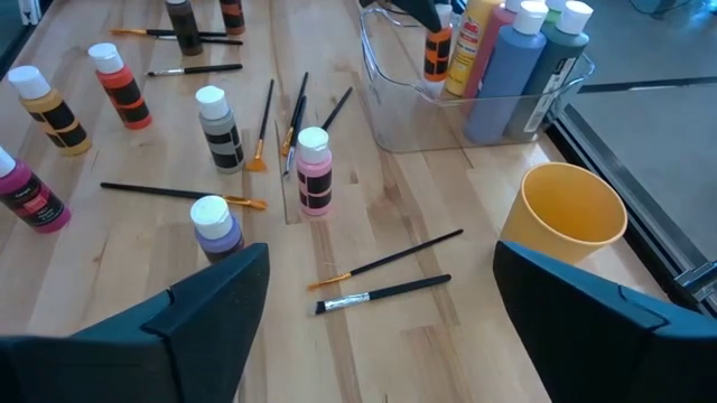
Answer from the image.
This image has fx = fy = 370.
After a horizontal mirror of the image, is the magenta bottle at (28, 197) found to the left or right of the purple bottle at (217, 231)?
Right
Under the rule 'ignore the purple bottle at (217, 231) unless it is the farther of it and the red bottle at (115, 76) from the lens', is the purple bottle at (217, 231) ignored?
Yes
With a barrier placed midway between the cup and the magenta bottle at (28, 197), which side of it in the image, left or right, would the arm reach to grab the cup?
Right
If the pink bottle at (315, 152) were turned to face the red bottle at (115, 76), would it be facing to the right or left in the photo?
Left
If each object's y is its pixel distance from the top edge of the image, which is nearer zero, the purple bottle at (217, 231) or the red bottle at (115, 76)?
The red bottle
To put a marker next to the purple bottle at (217, 231) on the side farthest from the cup, should it go on the left or right of the purple bottle at (217, 231) in the photo?
Left
